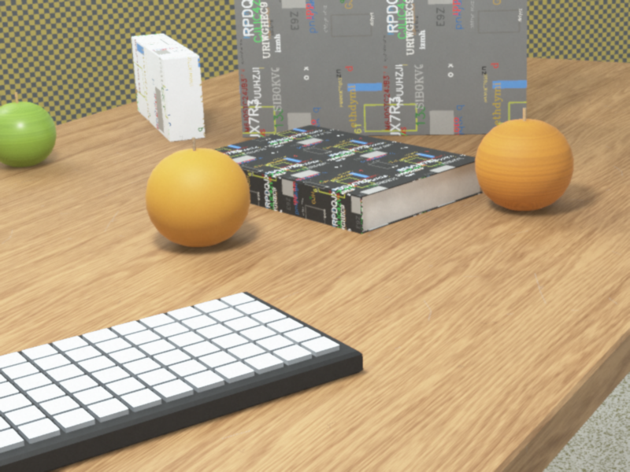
[request] Determine the distance from the book at (350, 177) to the box at (168, 86). A rough figure will do. Use a full sentence.
[reply] distance from the book at (350, 177) to the box at (168, 86) is roughly 0.3 m
[request] How much further from the camera does the box at (168, 86) appear to be than the spot at pixel (395, 346)? A rough figure will do. Use a full sentence.
[reply] Taking the spot at pixel (395, 346) as the reference, the box at (168, 86) is farther away by 0.5 m.
[request] Tell me how far into the scene the book at (350, 177) sits, measured from the camera. A rough figure will do. Use a full sentence.
[reply] Looking through the camera, the book at (350, 177) is about 1.0 m away.
